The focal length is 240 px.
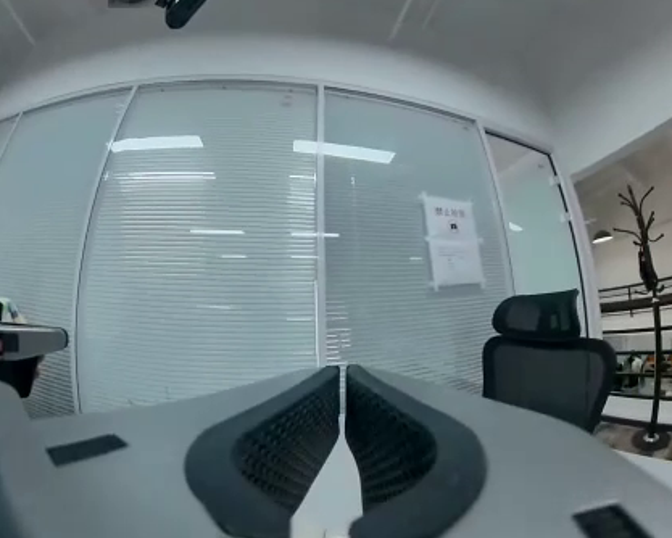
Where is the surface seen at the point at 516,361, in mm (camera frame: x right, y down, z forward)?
(626, 335, 711)

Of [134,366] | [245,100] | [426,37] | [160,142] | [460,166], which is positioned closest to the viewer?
[134,366]

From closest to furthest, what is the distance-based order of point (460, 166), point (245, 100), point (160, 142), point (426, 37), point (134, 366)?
point (134, 366)
point (160, 142)
point (245, 100)
point (460, 166)
point (426, 37)

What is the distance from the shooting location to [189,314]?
859 mm

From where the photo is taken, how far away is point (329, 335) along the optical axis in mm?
939

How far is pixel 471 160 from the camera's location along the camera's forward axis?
1.240 metres

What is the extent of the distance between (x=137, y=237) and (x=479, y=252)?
1.588 meters

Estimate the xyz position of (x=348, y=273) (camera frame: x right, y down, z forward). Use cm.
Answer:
(5.3, 1.7, 99.7)

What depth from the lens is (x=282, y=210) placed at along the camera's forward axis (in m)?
0.994

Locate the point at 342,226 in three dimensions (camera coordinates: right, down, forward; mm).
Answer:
(27, -182, 1025)

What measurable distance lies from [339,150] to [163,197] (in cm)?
82.4

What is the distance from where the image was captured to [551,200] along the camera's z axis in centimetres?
141.9

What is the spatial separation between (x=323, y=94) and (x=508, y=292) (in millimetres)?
1460

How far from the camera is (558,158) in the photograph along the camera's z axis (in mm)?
1469

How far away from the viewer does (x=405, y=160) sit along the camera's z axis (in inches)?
45.03

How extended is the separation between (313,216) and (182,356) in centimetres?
76.2

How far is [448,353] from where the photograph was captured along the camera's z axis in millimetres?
1021

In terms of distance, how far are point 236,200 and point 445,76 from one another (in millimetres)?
1637

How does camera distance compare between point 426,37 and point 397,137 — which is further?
point 426,37

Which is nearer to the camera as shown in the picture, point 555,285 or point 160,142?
point 160,142

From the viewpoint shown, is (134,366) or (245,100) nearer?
(134,366)

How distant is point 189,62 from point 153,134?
0.553 metres

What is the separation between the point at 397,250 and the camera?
3.457 feet
